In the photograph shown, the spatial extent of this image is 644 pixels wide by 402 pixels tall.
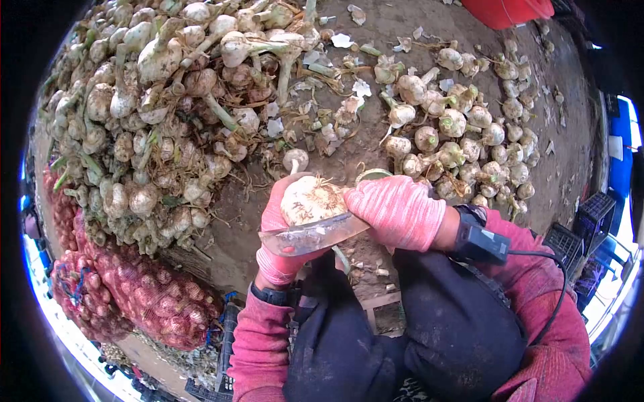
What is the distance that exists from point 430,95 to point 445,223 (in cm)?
28.0

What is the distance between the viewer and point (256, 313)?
8.14 inches

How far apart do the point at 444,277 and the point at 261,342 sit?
0.24 meters

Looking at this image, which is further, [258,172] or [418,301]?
[258,172]

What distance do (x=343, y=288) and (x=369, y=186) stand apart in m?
0.18

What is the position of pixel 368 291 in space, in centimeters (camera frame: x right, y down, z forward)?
(10.1, 27.7, 55.8)

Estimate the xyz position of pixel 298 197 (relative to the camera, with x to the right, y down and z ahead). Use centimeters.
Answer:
(-3.4, -0.1, 19.6)

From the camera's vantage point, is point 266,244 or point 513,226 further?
point 513,226

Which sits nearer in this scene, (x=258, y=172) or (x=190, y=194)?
(x=190, y=194)

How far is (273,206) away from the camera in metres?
0.22

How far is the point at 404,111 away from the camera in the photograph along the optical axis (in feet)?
1.14

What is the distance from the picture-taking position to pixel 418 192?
20.7cm

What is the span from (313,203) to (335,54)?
1.096 ft

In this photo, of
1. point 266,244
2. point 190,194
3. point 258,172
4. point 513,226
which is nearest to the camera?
point 266,244

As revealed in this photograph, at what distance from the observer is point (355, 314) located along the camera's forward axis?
258 mm

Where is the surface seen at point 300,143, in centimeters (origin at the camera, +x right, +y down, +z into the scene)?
(-6.8, -11.2, 40.9)

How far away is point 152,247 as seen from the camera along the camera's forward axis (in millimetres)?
363

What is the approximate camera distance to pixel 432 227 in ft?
0.65

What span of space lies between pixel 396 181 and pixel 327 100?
26.5 centimetres

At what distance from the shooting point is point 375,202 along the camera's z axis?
0.644 ft

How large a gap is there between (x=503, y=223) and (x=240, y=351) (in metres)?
0.39

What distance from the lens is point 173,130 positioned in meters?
0.26

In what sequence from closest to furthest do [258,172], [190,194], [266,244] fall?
[266,244], [190,194], [258,172]
